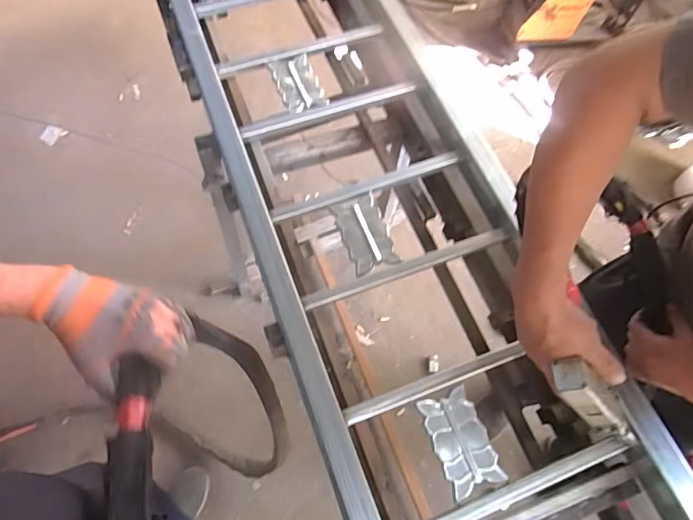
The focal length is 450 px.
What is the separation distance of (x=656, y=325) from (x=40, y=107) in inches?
92.99

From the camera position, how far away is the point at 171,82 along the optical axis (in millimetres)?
2146

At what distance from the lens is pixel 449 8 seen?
2460 millimetres

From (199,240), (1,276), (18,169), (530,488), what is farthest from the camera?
(18,169)

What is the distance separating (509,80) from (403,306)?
1.398 meters

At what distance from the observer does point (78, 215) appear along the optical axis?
6.319 feet

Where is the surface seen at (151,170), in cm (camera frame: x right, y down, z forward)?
(-83.9, -38.3, 193.6)

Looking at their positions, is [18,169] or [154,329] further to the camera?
[18,169]

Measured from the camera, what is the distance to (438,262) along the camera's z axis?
748 mm

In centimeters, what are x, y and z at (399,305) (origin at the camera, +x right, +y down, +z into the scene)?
(19.0, 16.7, 165.2)

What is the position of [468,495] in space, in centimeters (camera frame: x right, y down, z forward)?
(16.0, 31.0, 59.7)

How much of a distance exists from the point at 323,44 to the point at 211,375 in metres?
1.008

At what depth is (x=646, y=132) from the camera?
224.1 centimetres

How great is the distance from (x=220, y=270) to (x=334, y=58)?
916 mm

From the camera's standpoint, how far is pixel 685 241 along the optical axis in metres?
0.657

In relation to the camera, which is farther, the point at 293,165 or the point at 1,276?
the point at 293,165

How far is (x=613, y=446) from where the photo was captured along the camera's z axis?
2.067ft

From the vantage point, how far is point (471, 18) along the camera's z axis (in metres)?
2.422

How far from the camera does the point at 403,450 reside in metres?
1.448

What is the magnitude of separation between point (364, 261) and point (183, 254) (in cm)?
122.8

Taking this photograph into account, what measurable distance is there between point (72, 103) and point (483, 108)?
6.420 feet

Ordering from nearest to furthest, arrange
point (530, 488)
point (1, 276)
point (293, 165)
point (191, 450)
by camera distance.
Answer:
point (1, 276) < point (530, 488) < point (293, 165) < point (191, 450)

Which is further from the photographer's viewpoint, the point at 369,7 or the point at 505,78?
the point at 505,78
